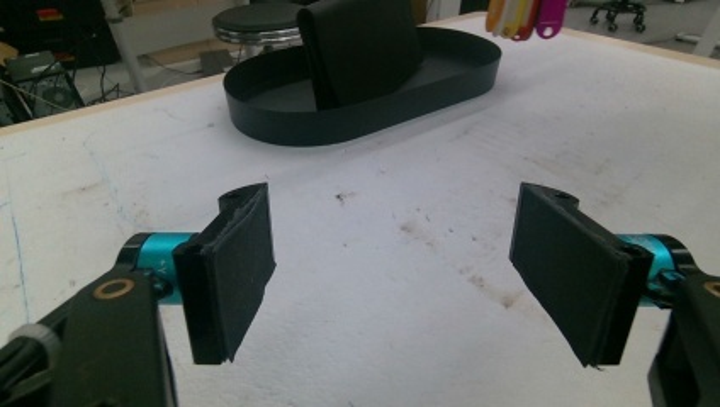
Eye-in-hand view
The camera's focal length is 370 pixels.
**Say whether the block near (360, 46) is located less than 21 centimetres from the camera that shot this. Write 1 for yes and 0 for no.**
0

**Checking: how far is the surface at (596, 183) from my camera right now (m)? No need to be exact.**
I'd say 0.26 metres.

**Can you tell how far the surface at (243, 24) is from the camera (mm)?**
1032 millimetres, roughly.

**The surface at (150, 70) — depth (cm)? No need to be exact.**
It's roughly 216 centimetres from the lens.

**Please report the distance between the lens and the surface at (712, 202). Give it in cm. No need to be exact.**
About 24 centimetres from the camera.

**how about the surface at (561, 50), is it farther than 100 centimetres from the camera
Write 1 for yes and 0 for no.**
0

